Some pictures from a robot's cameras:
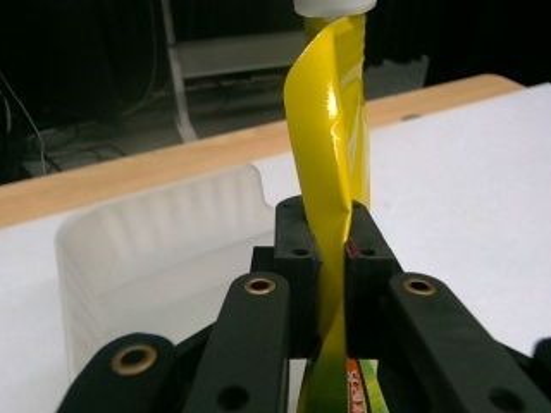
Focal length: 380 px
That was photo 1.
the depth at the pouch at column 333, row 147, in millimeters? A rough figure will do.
87mm
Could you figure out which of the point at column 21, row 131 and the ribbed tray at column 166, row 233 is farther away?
the point at column 21, row 131
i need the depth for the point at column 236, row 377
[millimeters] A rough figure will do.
51mm
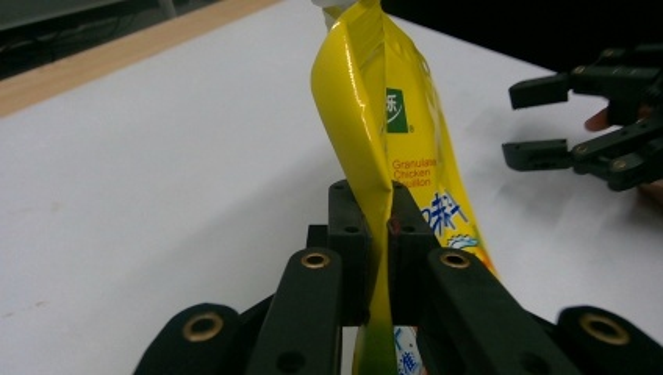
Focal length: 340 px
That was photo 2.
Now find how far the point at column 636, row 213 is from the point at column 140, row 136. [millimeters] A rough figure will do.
381mm
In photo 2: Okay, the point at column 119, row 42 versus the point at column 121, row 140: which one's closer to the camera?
the point at column 121, row 140
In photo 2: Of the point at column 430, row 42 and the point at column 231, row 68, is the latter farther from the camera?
no
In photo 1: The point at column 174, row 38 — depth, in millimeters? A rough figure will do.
1376mm
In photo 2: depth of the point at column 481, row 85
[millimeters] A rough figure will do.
341mm
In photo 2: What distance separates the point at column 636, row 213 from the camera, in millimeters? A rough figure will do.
245mm
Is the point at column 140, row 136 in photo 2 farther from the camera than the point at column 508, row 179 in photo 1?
no
